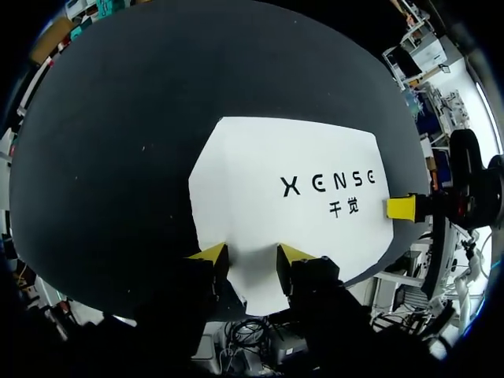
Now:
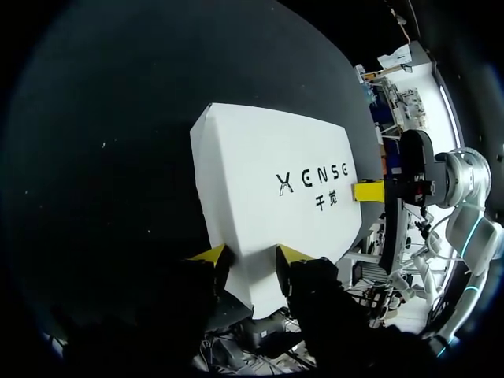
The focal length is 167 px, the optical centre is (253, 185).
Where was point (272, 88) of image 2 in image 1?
[290, 99]
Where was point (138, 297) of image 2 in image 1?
[148, 272]
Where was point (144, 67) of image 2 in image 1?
[171, 90]
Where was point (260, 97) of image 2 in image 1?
[277, 108]
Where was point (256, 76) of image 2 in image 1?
[274, 90]
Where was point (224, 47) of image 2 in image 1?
[242, 66]
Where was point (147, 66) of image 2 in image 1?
[174, 90]
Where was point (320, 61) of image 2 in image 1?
[348, 69]
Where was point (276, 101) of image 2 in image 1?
[295, 111]
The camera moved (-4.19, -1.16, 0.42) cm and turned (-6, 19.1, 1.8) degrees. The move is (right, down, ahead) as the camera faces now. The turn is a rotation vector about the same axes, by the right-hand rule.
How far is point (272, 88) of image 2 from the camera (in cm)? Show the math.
Match in image 1: (290, 99)
Lens distortion: too large to triangulate
Depth ≈ 18.1 cm
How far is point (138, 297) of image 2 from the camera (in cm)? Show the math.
Match in image 1: (148, 272)
Lens distortion: too large to triangulate
Depth ≈ 8.4 cm
